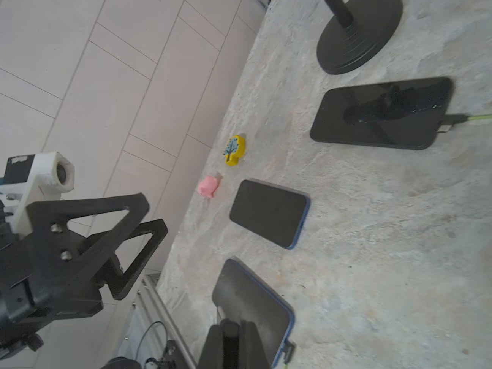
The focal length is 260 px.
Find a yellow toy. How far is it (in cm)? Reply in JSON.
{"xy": [233, 151], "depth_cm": 49.5}
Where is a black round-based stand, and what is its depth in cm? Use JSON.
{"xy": [360, 28], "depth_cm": 33.9}
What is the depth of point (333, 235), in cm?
29.8
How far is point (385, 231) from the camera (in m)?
0.256
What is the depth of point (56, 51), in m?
0.481
